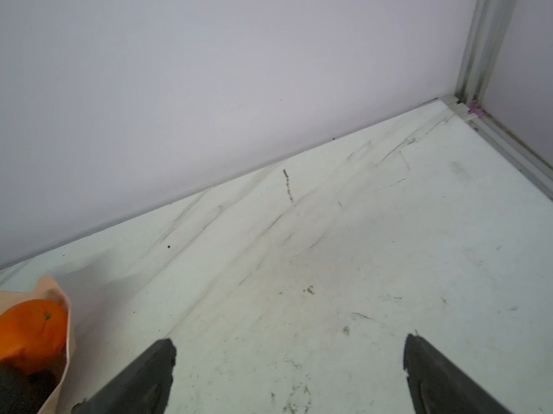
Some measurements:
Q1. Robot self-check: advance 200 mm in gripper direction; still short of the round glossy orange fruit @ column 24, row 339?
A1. No.

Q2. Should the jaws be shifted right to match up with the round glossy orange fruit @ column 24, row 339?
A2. No.

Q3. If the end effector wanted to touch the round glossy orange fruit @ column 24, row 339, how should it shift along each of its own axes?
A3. 288 mm left, 155 mm down, 123 mm forward.

